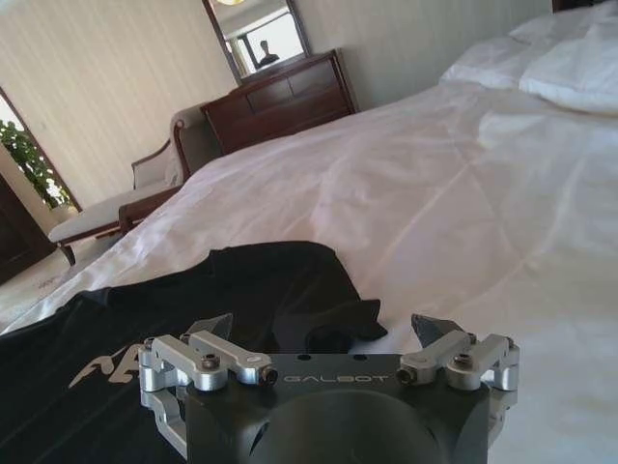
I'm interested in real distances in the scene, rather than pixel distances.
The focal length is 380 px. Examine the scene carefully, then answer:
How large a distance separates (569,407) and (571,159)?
1.107 ft

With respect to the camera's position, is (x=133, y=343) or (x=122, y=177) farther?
(x=122, y=177)

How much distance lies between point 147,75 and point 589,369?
3.931 meters

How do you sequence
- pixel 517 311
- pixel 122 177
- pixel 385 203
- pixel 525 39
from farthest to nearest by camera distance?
pixel 122 177
pixel 525 39
pixel 385 203
pixel 517 311

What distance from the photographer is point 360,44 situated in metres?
3.069

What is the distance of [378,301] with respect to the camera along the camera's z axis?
1.119 feet

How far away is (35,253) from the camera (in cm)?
446.5

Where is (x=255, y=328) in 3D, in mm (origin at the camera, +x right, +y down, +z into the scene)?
(-52, 102, 412)

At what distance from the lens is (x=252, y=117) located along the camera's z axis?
3.003m

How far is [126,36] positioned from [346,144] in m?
3.264

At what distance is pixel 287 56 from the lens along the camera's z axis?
3.171 meters

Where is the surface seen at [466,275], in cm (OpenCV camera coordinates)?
(15.4, 3.8, 35.3)

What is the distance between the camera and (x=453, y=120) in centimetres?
77.2

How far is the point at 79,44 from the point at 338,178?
3792mm

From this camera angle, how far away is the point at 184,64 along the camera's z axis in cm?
336.1

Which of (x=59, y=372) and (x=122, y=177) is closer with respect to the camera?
(x=59, y=372)

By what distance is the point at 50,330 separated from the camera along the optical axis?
53.8cm

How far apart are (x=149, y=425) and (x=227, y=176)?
3.051 feet

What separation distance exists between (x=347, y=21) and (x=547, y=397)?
3.333 m

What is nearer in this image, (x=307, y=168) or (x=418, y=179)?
(x=418, y=179)

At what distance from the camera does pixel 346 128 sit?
3.946 feet

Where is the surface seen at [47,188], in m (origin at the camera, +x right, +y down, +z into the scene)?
(-3.164, -0.569, 4.658)

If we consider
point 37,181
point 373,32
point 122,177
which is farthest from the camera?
point 37,181
